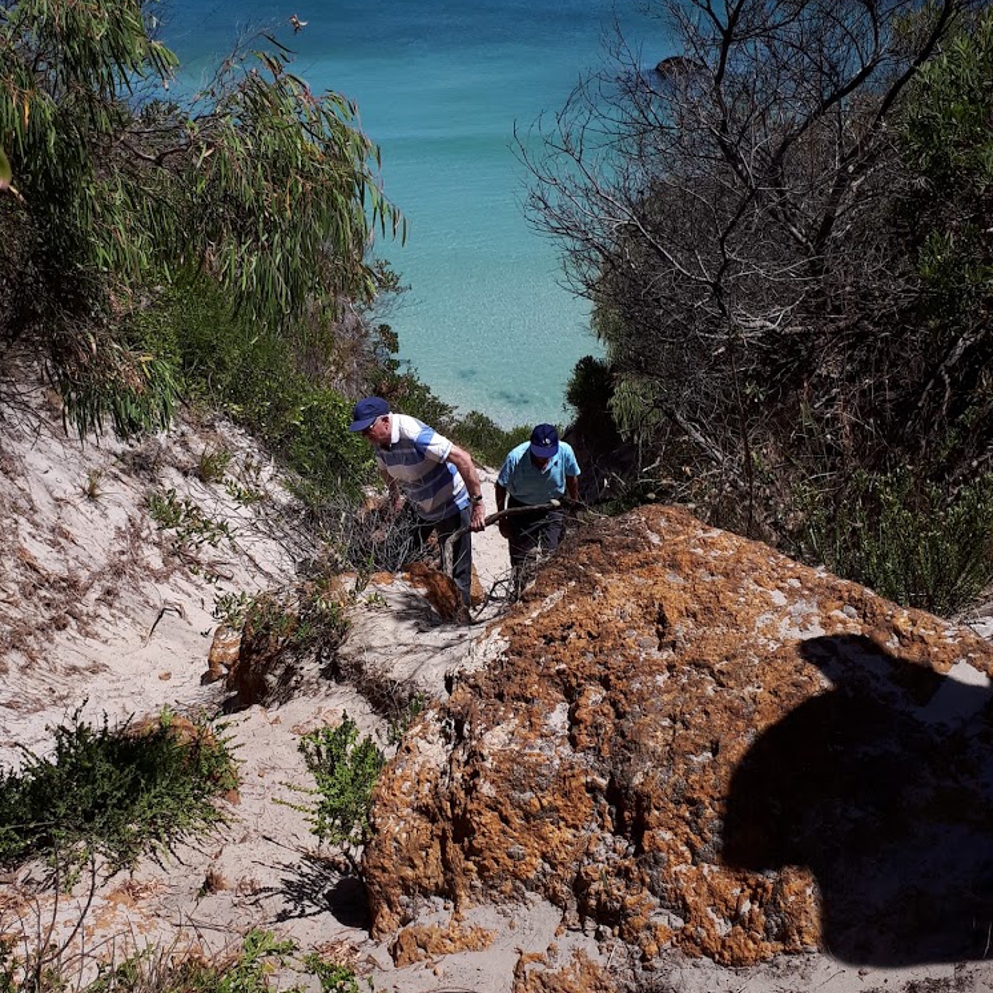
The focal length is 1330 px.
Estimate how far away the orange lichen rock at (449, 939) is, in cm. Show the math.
Opposite edges: (391, 953), (495, 931)
True size ≈ 31.9 cm
Size in the image = √((495 - 391)² + (953 - 931)²) = 106 px
Depth = focal length · true size / size in the image = 1330 · 31.9 / 106 = 400.3 cm
